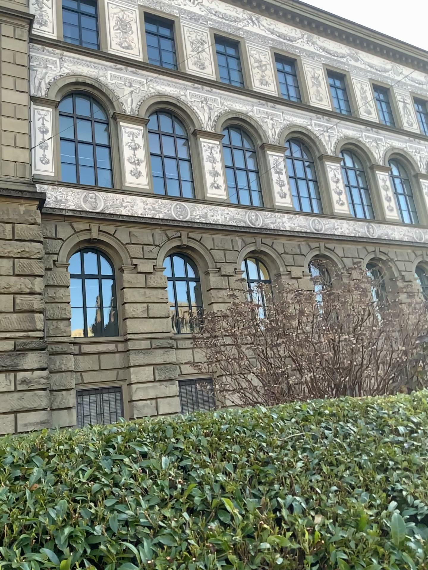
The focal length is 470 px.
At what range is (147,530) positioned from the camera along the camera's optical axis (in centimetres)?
131

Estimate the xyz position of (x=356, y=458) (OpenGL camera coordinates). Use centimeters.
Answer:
(56, -70, -184)

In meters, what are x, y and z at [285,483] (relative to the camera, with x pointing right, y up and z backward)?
(0.25, -0.71, -1.65)

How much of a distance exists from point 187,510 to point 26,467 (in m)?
0.54

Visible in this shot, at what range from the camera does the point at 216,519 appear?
1.42 metres

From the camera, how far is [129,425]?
6.82ft

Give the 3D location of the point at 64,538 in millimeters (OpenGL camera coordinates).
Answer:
(-394, -691, -1257)

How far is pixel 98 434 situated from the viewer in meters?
1.87

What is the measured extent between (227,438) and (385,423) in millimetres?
788

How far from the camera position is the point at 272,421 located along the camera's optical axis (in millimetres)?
2174

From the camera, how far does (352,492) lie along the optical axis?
1.61 m

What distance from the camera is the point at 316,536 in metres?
1.37

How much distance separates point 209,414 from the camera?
227cm

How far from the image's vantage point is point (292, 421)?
218 centimetres
